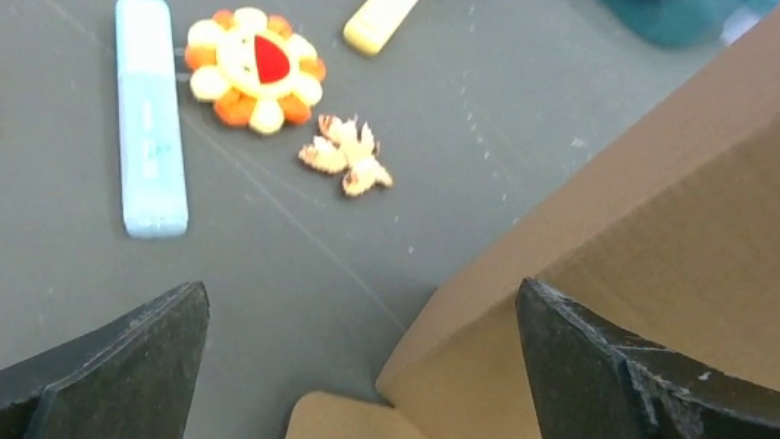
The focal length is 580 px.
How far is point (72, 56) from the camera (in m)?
0.249
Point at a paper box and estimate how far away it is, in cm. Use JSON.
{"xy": [682, 231], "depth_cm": 12.6}
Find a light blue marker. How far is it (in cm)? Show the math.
Location: (150, 128)
Edges: (119, 117), (179, 112)
Size in the image = sqrt((179 - 119)**2 + (117 - 112)**2) = 60 px
Physical size ~ 2.4 cm
Distance = focal length * physical size / size in the image = 580 * 2.4 / 60 = 23.2 cm
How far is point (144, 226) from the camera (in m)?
0.214
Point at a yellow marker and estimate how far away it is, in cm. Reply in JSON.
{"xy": [372, 25], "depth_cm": 32.3}
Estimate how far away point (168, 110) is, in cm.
23.6
